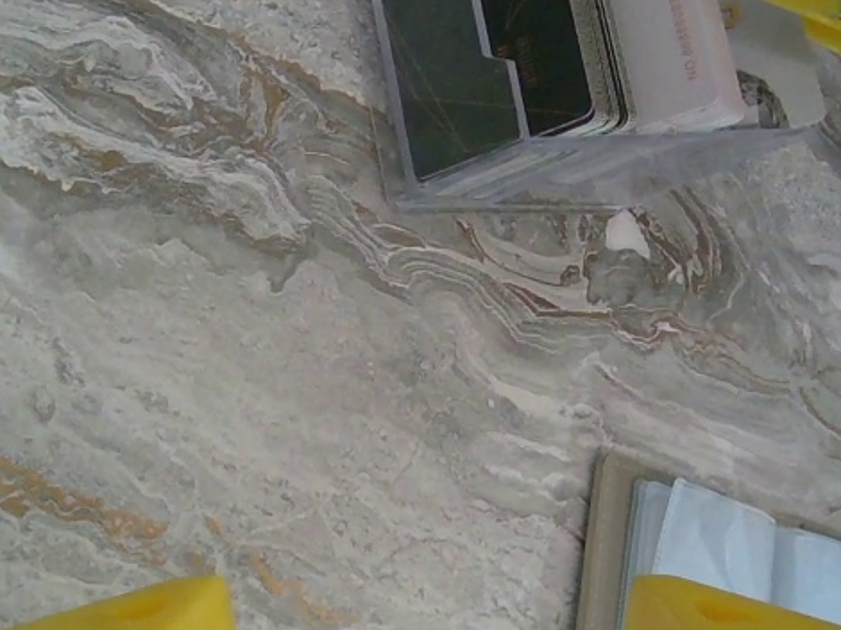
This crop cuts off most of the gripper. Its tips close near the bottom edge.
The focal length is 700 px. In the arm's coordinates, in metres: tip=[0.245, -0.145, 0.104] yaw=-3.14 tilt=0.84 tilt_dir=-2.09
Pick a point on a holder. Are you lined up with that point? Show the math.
Holder: pixel (732, 546)
Going straight down, the gripper lands at: (244, 578)
Error right in the picture ≈ 0.170 m
Error up in the picture ≈ 0.007 m
Picture right, in the arm's axes = (cos(yaw), sin(yaw)) = (cos(-3.14), sin(-3.14)) = (-1.000, -0.002)
Picture up, in the arm's axes = (-sin(yaw), cos(yaw)) = (0.002, -1.000)
Move = error right × picture right + error up × picture up = 0.170 × (-1.000, -0.002) + 0.007 × (0.002, -1.000) = (-0.170, -0.007) m
Target = tip + move = (0.245, -0.145) + (-0.170, -0.007) = (0.075, -0.152) m
Length of the move = √((-0.170)² + (-0.007)²) = 0.170 m
Lined up (within 0.02 m)? 0.170 ≥ 0.02, so no
